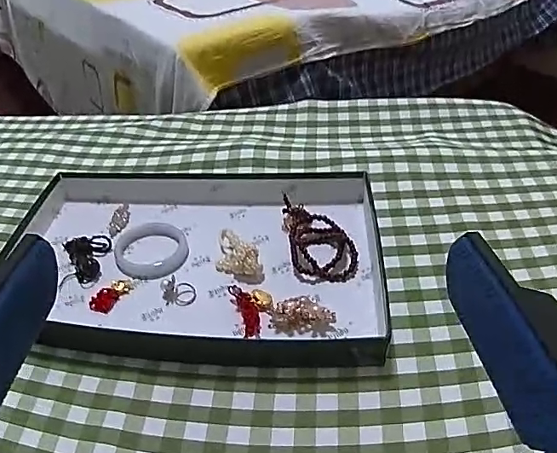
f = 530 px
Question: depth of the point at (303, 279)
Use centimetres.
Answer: Approx. 45.5 centimetres

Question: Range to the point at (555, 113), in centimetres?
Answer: Approx. 164.5 centimetres

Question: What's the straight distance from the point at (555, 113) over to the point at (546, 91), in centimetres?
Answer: Approx. 13.1 centimetres

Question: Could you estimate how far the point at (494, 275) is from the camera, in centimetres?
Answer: Approx. 10.0 centimetres

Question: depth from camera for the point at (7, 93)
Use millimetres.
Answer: Approx. 2057 millimetres

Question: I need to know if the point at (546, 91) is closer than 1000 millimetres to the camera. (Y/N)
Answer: N

